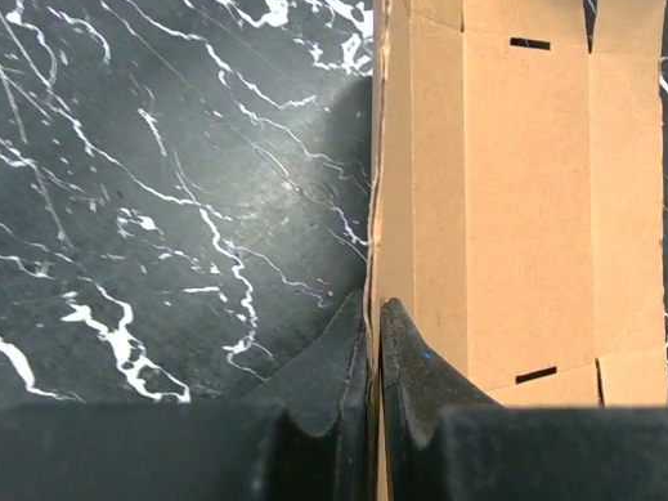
3D dist the spot at pixel (609, 89) to the cardboard located at (525, 183): 7.7 centimetres
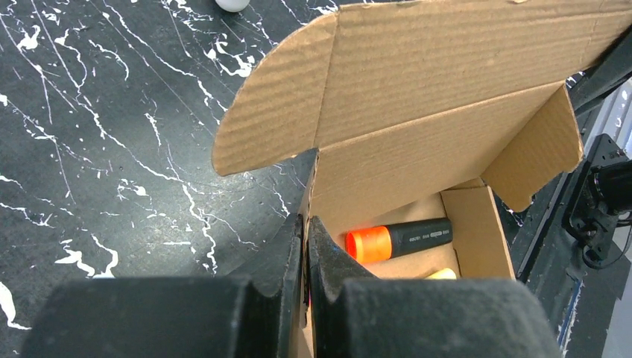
3D dist the marker located at (399, 239) to the spot at pixel (523, 70): 15.1 centimetres
